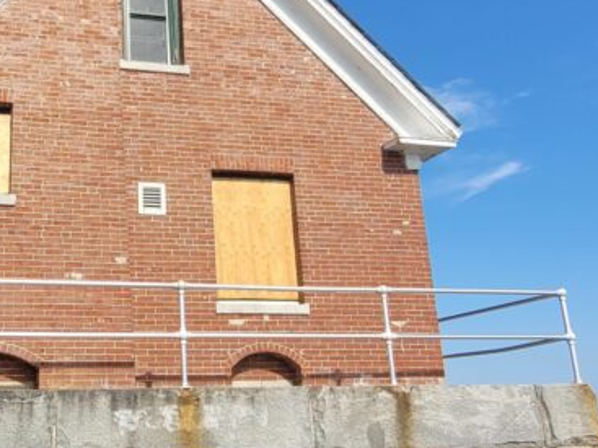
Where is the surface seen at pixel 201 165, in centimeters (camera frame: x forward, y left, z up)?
(1045, 127, 77)

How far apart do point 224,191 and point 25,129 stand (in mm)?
2686

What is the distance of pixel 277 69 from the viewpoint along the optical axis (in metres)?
11.3

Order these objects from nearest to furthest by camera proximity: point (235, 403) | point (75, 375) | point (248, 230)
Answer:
point (235, 403), point (75, 375), point (248, 230)

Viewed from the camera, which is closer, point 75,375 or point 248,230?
point 75,375

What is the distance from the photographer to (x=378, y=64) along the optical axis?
38.1ft

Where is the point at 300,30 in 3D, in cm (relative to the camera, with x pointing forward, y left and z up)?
(1159, 3, 272)

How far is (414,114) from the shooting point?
38.5ft

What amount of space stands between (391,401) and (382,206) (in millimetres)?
3748

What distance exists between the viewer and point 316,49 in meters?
11.6

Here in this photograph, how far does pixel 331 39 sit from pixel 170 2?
2291 millimetres

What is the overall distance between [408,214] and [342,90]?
187cm

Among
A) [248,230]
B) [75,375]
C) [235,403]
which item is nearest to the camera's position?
[235,403]

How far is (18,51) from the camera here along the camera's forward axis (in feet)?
32.1

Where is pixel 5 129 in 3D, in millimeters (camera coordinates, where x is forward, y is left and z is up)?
(9608, 3622, 1181)

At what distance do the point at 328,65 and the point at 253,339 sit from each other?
157 inches

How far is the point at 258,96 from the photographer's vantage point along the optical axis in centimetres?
1105

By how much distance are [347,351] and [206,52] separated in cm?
427

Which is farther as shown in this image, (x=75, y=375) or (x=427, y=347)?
(x=427, y=347)

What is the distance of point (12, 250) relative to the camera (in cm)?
914

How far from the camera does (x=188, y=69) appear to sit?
35.3 ft

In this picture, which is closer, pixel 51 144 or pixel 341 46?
pixel 51 144

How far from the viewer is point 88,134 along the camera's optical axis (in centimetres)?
992
